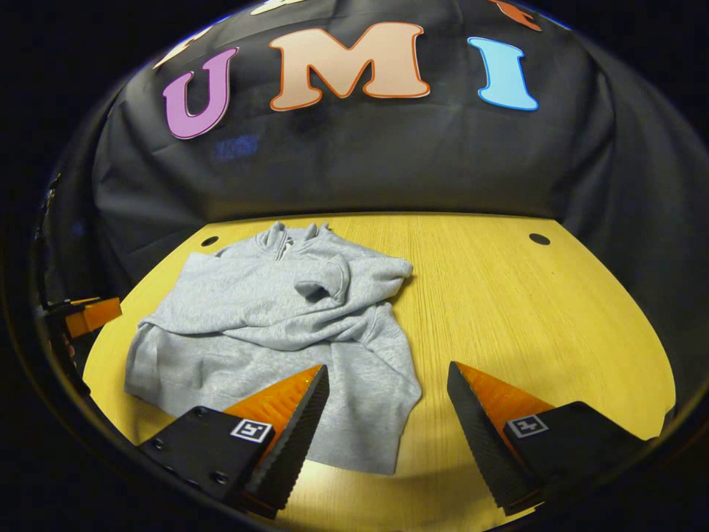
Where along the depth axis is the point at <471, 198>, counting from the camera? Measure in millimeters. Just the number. 547
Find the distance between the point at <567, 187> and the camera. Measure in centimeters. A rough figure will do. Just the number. 45
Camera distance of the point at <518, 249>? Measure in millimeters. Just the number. 412
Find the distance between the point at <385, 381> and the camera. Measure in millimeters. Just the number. 221
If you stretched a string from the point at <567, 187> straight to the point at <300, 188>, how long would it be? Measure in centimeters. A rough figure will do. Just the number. 78
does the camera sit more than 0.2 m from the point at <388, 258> yep
